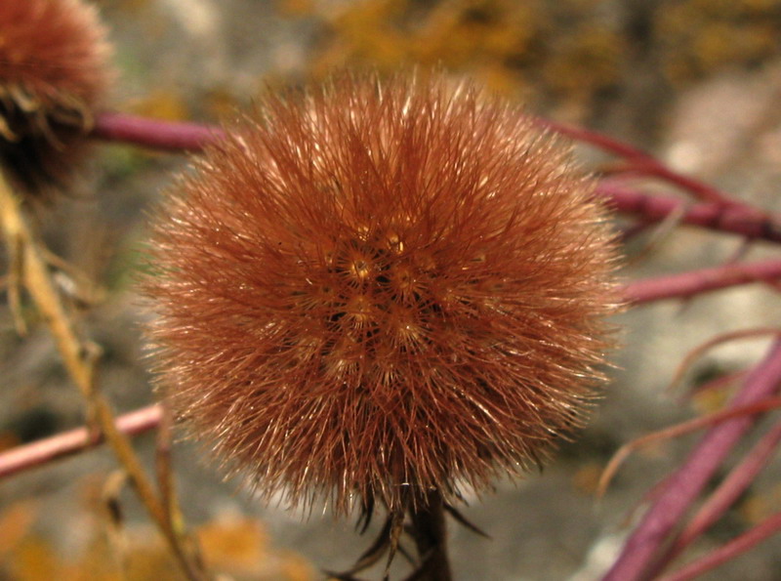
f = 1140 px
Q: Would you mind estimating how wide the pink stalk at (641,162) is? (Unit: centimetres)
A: 0.1 cm.
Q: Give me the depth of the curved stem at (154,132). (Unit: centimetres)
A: 5.6 cm.
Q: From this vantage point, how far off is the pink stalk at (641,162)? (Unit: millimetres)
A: 60 mm.
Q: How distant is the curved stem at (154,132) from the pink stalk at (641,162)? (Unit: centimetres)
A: 2.5 cm.
